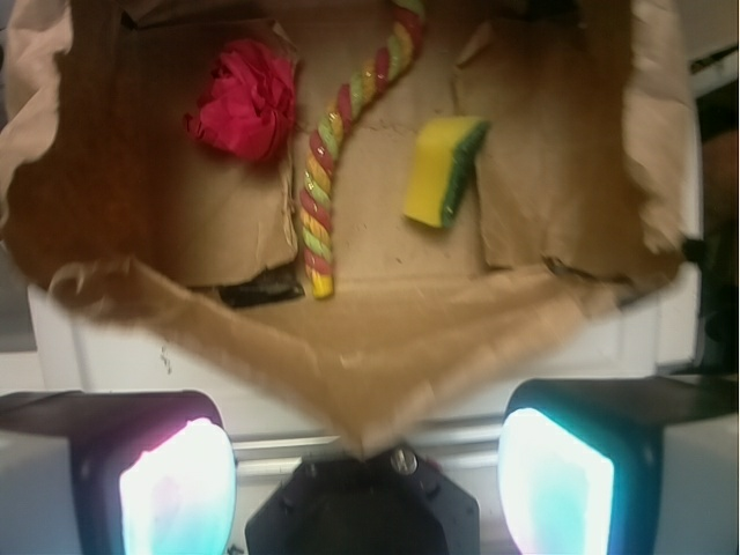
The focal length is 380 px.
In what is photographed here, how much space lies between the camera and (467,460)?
24.0 centimetres

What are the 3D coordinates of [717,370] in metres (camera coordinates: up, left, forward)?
(-0.064, -0.264, 0.248)

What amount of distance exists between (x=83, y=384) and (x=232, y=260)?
115 mm

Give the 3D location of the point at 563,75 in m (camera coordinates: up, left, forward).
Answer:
(0.125, -0.128, 0.219)

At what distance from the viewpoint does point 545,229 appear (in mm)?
235

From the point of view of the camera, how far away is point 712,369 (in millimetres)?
248

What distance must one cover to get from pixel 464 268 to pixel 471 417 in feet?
0.310

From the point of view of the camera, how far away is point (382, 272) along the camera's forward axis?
9.31 inches

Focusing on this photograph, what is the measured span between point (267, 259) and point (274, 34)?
13.4cm

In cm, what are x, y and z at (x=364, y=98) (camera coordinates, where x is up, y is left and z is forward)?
(10.6, -0.8, 21.8)

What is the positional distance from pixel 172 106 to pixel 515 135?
209mm

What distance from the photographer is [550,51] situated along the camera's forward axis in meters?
0.222

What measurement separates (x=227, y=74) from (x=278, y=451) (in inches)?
8.23

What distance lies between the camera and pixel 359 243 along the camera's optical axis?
23.6 cm

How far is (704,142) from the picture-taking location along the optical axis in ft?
0.806

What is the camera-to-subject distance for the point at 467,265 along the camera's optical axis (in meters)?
0.238

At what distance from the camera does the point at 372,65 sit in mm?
219

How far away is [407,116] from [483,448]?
8.45 inches
